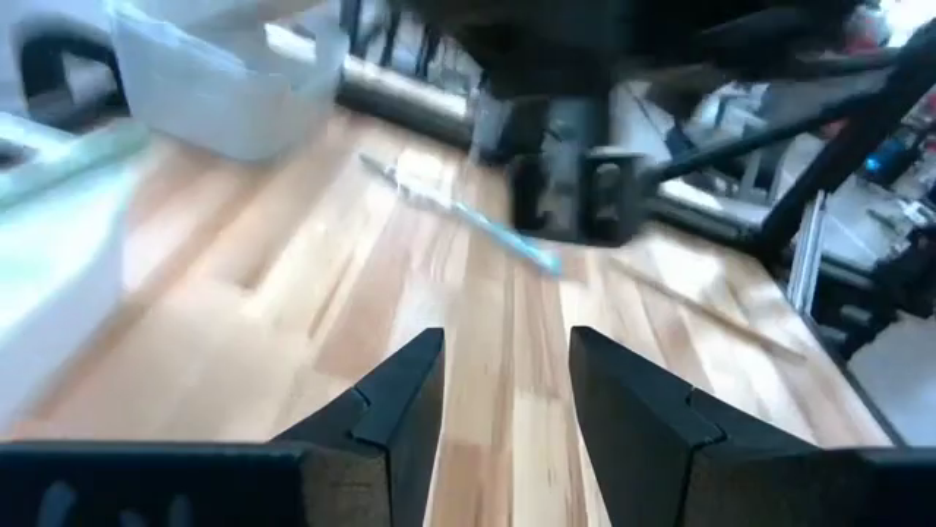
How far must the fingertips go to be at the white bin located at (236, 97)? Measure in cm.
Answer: 36.3 centimetres.
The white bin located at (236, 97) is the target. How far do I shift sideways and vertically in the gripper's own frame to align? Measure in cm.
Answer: 19.8 centimetres to the left; 5.5 centimetres up.
